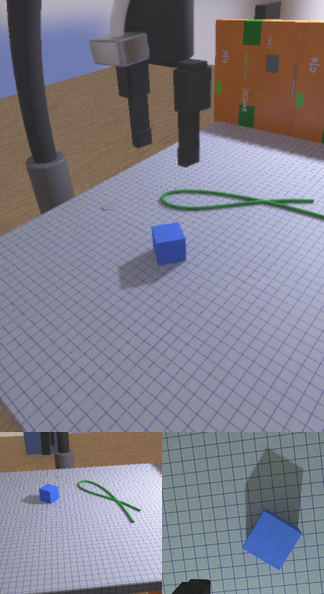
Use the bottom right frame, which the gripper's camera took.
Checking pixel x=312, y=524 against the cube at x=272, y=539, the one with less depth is the cube at x=272, y=539.
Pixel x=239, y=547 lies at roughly 0.284m from the camera.
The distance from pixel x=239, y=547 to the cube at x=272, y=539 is 0.059m.
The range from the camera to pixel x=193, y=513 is 0.288m.
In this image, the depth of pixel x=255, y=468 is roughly 0.276m.
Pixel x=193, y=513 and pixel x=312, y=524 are 0.134m apart.
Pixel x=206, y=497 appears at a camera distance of 0.285m.
